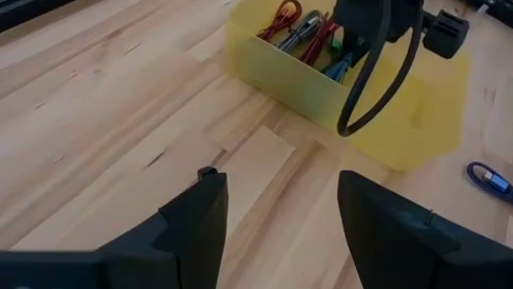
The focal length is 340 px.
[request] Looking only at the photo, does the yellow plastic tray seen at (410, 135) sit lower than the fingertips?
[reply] No.
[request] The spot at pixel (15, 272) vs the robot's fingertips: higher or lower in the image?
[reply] Lower.
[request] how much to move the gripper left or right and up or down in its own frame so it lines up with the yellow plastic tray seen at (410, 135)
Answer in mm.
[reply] Right 133 mm and down 59 mm.
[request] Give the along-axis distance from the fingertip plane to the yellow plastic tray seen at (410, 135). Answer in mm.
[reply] Around 203 mm.
